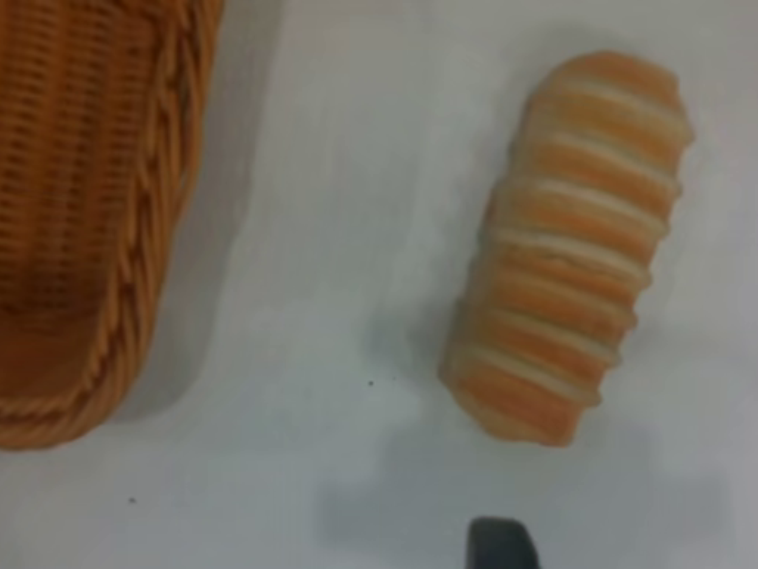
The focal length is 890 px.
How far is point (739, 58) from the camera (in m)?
0.35
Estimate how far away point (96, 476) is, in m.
0.35
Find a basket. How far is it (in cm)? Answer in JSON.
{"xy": [40, 121], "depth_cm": 34.5}
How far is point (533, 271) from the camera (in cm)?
31.0
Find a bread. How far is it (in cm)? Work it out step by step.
Position in the image: (577, 221)
Opposite edges: (503, 437), (633, 57)
Size in the image = √((633 - 503)² + (437 - 57)²) = 402 px
Real size ≈ 14.2 cm
Distance = focal length · real size / size in the image = 890 · 14.2 / 402 = 31.4 cm
